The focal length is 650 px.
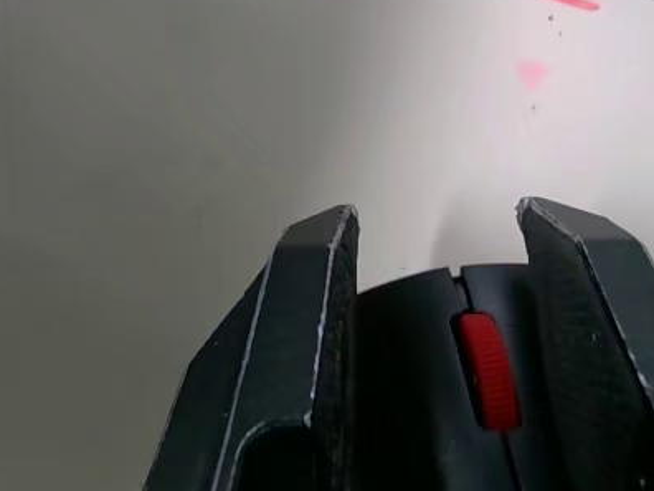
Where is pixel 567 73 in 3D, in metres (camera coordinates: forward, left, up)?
(0.142, -0.055, 0.039)

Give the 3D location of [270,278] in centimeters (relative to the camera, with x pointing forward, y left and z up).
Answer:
(7.7, 0.7, -0.4)

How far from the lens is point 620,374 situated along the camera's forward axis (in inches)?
2.44

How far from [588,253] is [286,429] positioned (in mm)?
40

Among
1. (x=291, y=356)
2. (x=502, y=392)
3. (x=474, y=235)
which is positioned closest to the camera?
(x=291, y=356)

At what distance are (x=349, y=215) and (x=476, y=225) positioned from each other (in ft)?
0.14

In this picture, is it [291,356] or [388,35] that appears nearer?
[291,356]

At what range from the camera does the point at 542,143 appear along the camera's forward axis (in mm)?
136

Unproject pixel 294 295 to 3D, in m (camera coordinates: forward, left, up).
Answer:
(0.073, 0.003, -0.005)

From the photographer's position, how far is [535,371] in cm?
8.9

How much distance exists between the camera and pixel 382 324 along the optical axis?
0.10 metres

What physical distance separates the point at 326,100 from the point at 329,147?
0.01 metres

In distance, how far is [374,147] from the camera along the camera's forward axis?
140 mm

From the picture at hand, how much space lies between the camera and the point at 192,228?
138 millimetres

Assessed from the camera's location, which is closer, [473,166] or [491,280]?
[491,280]

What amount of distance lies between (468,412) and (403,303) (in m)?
0.02

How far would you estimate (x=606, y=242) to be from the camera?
0.07 metres

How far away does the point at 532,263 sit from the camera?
96 millimetres

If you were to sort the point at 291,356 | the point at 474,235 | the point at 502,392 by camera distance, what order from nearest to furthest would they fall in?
the point at 291,356 → the point at 502,392 → the point at 474,235

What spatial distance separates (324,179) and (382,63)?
3.3cm

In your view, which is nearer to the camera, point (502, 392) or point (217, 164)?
point (502, 392)

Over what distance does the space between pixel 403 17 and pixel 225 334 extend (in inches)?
4.28

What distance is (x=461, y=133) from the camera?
0.14 m
